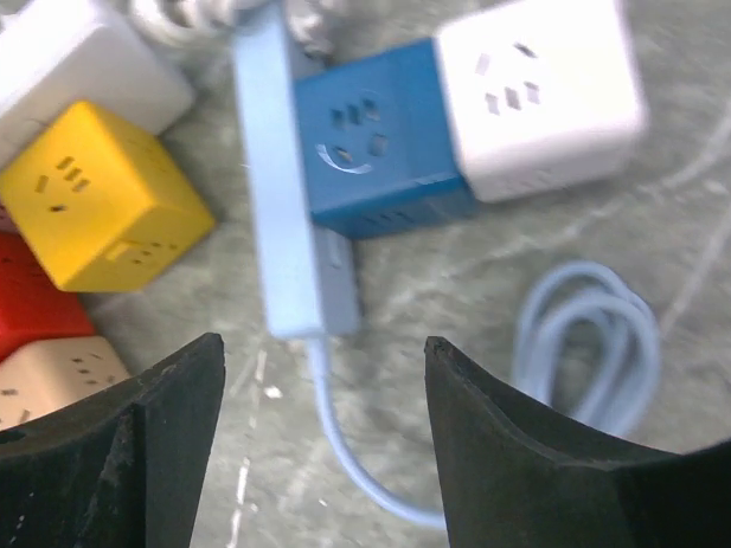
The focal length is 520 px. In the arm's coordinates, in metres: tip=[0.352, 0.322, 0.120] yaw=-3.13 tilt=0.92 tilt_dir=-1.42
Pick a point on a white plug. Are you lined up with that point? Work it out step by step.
White plug: at (540, 76)
Spot straight below the gripper: (372, 326)
Offset right in the picture ~ 0.066 m
Offset up in the picture ~ 0.085 m
Picture right, in the arm's axes = (cos(yaw), sin(yaw)) = (cos(-3.13), sin(-3.13)) = (-1.000, -0.012)
Picture up, in the arm's axes = (-sin(yaw), cos(yaw)) = (0.012, -1.000)
Move = offset right * picture right + offset up * picture up = 0.066 * (-1.000, -0.012) + 0.085 * (0.012, -1.000) = (-0.065, -0.086) m
Goal = tip + move = (0.352, 0.322) + (-0.065, -0.086) = (0.287, 0.236) m
Length of the move = sqrt((-0.065)**2 + (-0.086)**2) = 0.108 m
Lined up (within 0.02 m)? 0.108 >= 0.02, so no
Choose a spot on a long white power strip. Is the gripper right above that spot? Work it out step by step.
Long white power strip: at (65, 56)
Spot straight below the gripper: (372, 326)
Offset right in the picture ~ -0.107 m
Offset up in the picture ~ 0.107 m
Picture right, in the arm's axes = (cos(yaw), sin(yaw)) = (cos(-3.13), sin(-3.13)) = (-1.000, -0.012)
Picture up, in the arm's axes = (-sin(yaw), cos(yaw)) = (0.012, -1.000)
Move = offset right * picture right + offset up * picture up = -0.107 * (-1.000, -0.012) + 0.107 * (0.012, -1.000) = (0.108, -0.106) m
Goal = tip + move = (0.352, 0.322) + (0.108, -0.106) = (0.460, 0.216) m
Length of the move = sqrt(0.108**2 + (-0.106)**2) = 0.151 m
Lined up (within 0.02 m)? 0.151 >= 0.02, so no
